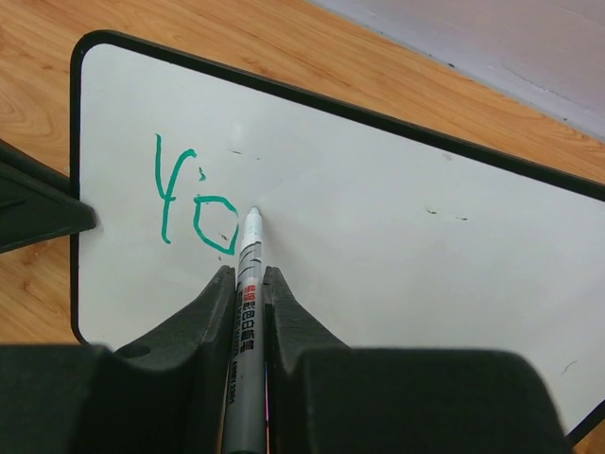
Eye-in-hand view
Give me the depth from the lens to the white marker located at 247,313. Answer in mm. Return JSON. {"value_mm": 115}
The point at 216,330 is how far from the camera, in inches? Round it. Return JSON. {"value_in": 4}
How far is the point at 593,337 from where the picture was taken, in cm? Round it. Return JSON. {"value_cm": 20}
